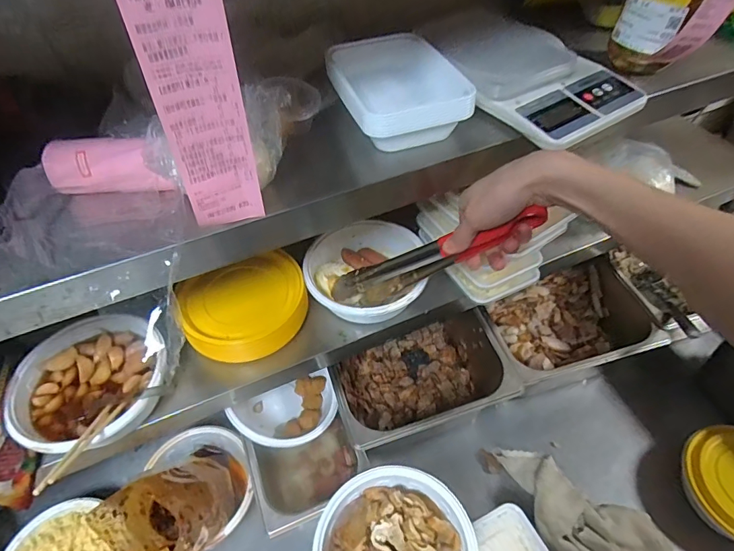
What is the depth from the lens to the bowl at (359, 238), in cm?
63.3
